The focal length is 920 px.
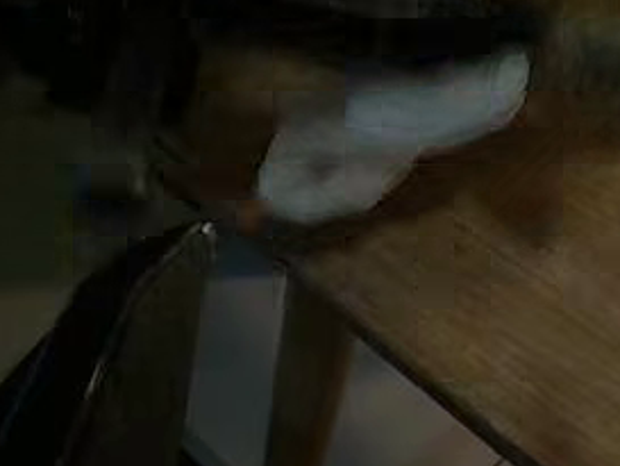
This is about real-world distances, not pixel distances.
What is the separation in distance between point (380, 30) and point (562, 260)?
0.318 ft

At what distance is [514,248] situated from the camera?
24.2 centimetres

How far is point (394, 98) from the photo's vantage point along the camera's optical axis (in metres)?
0.180

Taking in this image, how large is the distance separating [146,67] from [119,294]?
9.7 centimetres

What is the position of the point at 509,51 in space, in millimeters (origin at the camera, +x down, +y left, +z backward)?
(-35, -39, -176)

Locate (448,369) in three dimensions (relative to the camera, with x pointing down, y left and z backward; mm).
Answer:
(32, -33, -222)

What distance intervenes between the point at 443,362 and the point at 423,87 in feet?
0.244

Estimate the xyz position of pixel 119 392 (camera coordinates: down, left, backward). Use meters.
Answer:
(0.013, 0.016, -0.083)

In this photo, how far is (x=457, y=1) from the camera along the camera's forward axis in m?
0.169

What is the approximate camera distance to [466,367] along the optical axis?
0.726 ft

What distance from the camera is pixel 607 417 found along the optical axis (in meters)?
0.210

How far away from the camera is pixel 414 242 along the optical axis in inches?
9.65

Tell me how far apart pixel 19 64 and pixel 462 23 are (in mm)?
84

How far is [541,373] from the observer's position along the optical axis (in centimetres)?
21.9

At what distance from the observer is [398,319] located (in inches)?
9.11

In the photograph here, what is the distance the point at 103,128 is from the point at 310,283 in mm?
78

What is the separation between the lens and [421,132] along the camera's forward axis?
18.2 centimetres

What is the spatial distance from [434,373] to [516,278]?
0.113 ft
